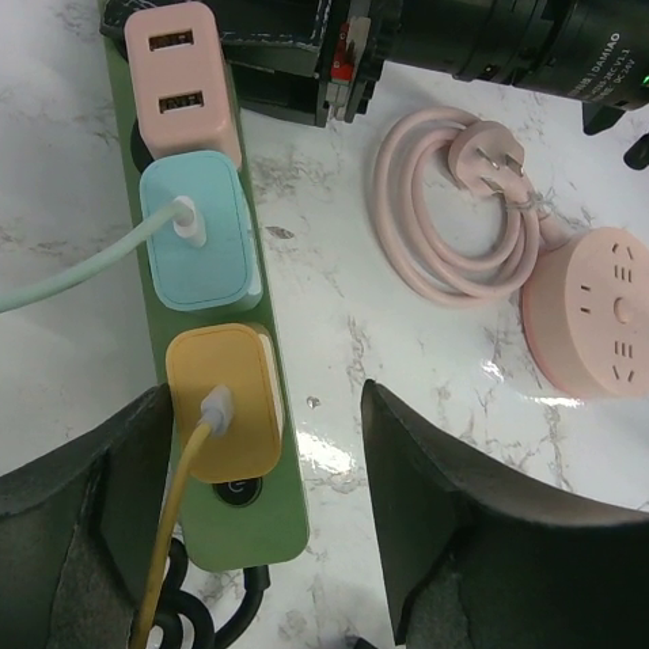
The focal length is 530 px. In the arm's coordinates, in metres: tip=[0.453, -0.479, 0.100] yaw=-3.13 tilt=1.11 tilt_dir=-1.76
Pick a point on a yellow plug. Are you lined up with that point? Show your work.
Yellow plug: at (223, 422)
Going straight down, the gripper lands at: (265, 394)
Offset right in the picture ≈ -0.015 m
Offset up in the picture ≈ -0.008 m
Picture right, in the arm's axes = (cos(yaw), sin(yaw)) = (cos(-3.13), sin(-3.13)) = (-1.000, -0.012)
Picture up, in the arm's axes = (-sin(yaw), cos(yaw)) = (0.012, -1.000)
Move = offset right · picture right + offset up · picture up = -0.015 · (-1.000, -0.012) + (-0.008) · (0.012, -1.000) = (0.015, 0.008) m
Goal = tip + move = (0.453, -0.479) + (0.015, 0.008) = (0.468, -0.471) m
Length of the move = √(0.015² + 0.008²) = 0.017 m
Lined up (within 0.02 m)? 0.017 < 0.02, so yes
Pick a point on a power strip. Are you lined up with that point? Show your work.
Power strip: at (284, 522)
Going straight down, the gripper lands at: (265, 394)
Offset right in the picture ≈ 0.025 m
Offset up in the picture ≈ -0.043 m
Picture right, in the arm's axes = (cos(yaw), sin(yaw)) = (cos(-3.13), sin(-3.13)) = (-1.000, -0.012)
Picture up, in the arm's axes = (-sin(yaw), cos(yaw)) = (0.012, -1.000)
Move = offset right · picture right + offset up · picture up = 0.025 · (-1.000, -0.012) + (-0.043) · (0.012, -1.000) = (-0.026, 0.043) m
Goal = tip + move = (0.453, -0.479) + (-0.026, 0.043) = (0.427, -0.436) m
Length of the move = √((-0.026)² + 0.043²) = 0.050 m
Lined up (within 0.02 m)? 0.050 ≥ 0.02, so no
